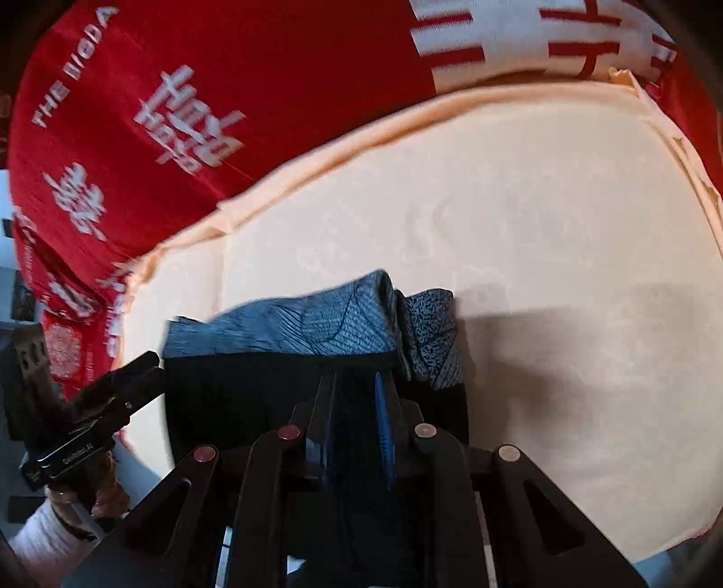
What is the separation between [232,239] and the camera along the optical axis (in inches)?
13.82

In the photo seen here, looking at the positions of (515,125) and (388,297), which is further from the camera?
(515,125)

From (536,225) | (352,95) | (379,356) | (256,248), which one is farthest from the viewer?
(256,248)

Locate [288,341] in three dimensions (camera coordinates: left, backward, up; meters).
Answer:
(0.038, -0.154, -0.019)

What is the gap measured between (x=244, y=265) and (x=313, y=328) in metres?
0.22

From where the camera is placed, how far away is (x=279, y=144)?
0.28 meters

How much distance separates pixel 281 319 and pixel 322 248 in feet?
0.39

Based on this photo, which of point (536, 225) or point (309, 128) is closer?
point (536, 225)

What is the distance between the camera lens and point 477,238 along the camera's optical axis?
18.8 cm

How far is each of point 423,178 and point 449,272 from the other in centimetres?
8.7

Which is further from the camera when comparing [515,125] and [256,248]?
[256,248]

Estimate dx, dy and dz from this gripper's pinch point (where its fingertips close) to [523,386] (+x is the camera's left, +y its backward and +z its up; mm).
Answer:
(-111, -28, -15)

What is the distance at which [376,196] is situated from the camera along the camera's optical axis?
0.24 m

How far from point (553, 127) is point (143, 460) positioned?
94.3 centimetres

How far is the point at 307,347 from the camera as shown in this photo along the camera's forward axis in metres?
0.15

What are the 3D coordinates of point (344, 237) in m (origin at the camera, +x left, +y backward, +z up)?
(0.011, -0.247, 0.064)

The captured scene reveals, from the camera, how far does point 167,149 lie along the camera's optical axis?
0.26 metres

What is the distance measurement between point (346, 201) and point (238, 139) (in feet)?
0.52

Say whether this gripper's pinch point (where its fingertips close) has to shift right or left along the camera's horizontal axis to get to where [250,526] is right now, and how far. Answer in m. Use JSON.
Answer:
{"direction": "left", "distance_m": 0.023}

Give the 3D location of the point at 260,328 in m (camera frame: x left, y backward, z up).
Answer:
(0.060, -0.168, -0.012)

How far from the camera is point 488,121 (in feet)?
0.62

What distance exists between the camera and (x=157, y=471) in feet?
1.40

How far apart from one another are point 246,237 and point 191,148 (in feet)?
0.48

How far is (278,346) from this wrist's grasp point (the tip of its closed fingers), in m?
0.06

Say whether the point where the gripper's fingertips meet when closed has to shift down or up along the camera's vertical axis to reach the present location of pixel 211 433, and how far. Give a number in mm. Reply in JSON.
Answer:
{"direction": "down", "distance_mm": 59}

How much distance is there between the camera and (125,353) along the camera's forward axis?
537 millimetres

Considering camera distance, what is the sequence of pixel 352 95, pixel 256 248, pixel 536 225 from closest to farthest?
pixel 536 225 < pixel 352 95 < pixel 256 248
